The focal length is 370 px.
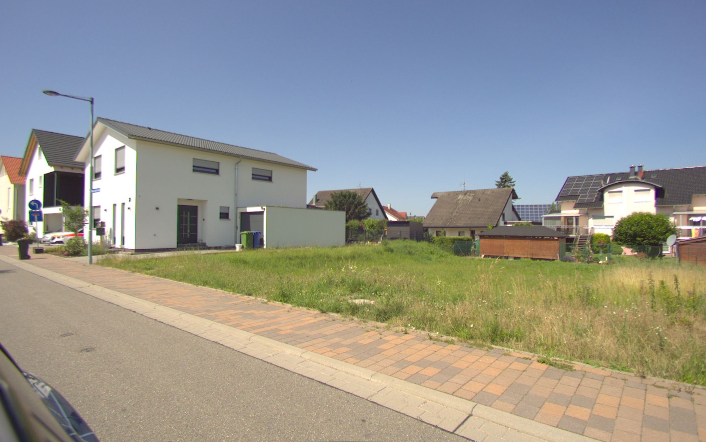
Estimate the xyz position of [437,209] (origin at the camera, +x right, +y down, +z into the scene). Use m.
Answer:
(14.95, -1.64, 60.79)

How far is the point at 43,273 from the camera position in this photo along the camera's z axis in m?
12.3

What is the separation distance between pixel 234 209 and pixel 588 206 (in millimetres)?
42253

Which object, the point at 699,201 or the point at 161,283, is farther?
the point at 699,201

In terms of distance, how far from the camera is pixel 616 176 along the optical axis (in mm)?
48141

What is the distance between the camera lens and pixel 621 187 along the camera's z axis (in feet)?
140

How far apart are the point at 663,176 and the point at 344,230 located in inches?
1658

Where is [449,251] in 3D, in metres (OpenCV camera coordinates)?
(9.69, 2.87, 34.95)

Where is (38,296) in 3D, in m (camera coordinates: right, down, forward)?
(-6.85, 1.65, 8.13)

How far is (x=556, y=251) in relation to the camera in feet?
96.8

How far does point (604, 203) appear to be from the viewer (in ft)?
143

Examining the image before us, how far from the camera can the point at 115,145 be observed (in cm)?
2072

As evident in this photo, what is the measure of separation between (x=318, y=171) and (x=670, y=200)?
3896 centimetres

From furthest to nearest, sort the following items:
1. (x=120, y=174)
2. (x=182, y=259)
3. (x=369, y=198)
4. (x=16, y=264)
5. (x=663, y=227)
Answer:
(x=369, y=198) > (x=663, y=227) > (x=120, y=174) > (x=16, y=264) > (x=182, y=259)

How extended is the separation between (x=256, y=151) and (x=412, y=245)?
1484 cm

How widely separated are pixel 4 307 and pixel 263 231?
14.4 metres

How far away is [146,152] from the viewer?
19.0 m

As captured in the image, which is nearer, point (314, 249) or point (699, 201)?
point (314, 249)

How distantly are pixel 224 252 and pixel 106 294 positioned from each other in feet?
36.3

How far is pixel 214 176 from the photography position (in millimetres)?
21964

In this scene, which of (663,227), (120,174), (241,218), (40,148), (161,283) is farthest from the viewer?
(40,148)

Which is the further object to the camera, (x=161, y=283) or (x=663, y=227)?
(x=663, y=227)

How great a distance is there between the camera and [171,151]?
20.0 meters
